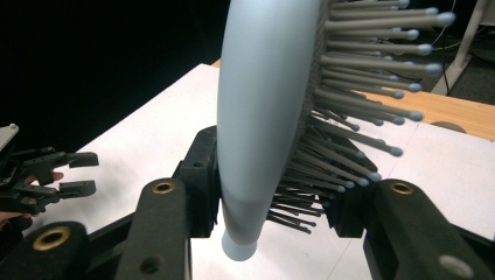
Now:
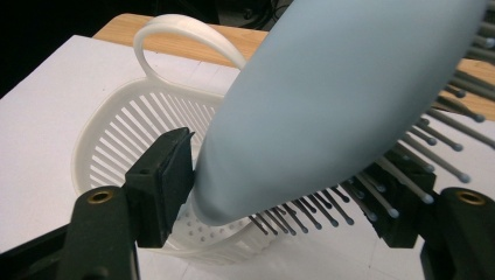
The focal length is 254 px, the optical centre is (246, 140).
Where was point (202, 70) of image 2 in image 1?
hidden
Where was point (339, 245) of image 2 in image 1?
hidden
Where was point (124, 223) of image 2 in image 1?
on the gripper
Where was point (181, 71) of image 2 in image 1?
hidden
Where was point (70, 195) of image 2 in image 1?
hidden
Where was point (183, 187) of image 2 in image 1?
on the gripper
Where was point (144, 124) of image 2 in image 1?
hidden
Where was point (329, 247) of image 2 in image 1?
hidden
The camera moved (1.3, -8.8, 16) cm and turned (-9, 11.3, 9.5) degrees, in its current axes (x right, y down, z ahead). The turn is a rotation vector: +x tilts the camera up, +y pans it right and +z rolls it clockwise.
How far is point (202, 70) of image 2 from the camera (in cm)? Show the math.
Same point in image 1: hidden, so can't triangulate
Depth by eye ~ 31.8 cm
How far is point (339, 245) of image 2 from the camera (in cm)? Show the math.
Same point in image 1: hidden, so can't triangulate
Depth by eye ~ 18.3 cm
